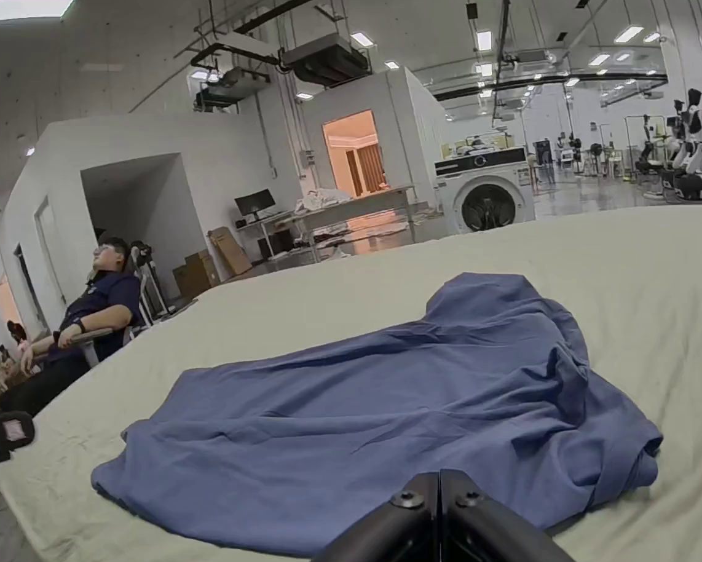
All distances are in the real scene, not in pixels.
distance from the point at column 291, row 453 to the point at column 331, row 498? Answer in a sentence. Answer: Between the point at column 291, row 453 and the point at column 331, row 498, the distance is 86 mm.
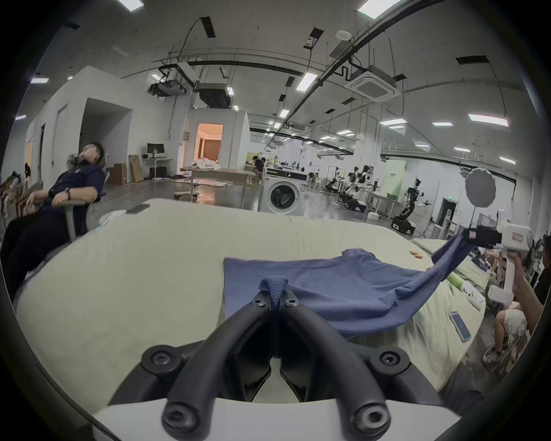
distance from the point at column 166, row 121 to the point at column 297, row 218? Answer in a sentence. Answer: Between the point at column 166, row 121 and the point at column 297, row 218, the distance is 7024 mm.
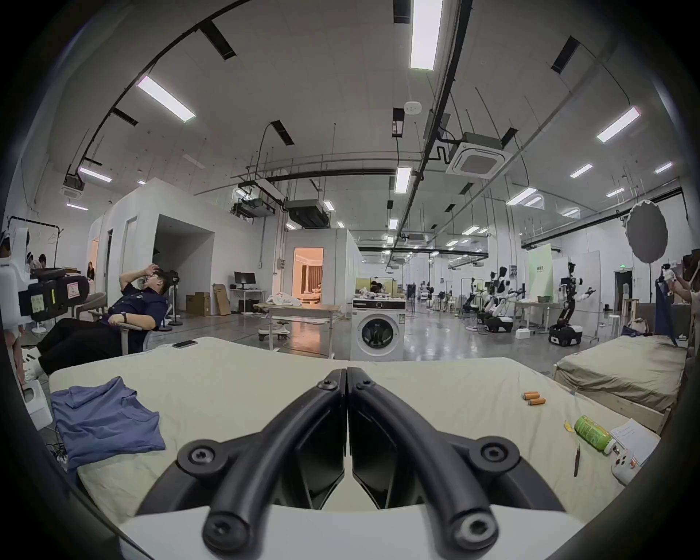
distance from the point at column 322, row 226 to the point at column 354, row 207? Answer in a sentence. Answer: Between the point at column 322, row 226 and the point at column 354, row 207, the distance is 2686 mm.
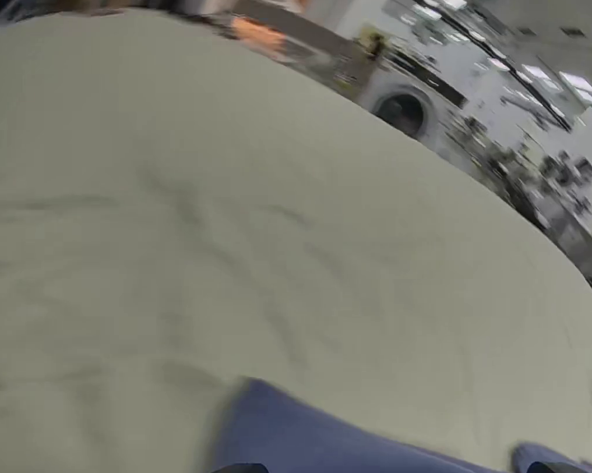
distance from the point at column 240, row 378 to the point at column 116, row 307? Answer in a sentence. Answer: Between the point at column 240, row 378 and the point at column 116, row 307, the distance is 79 mm.
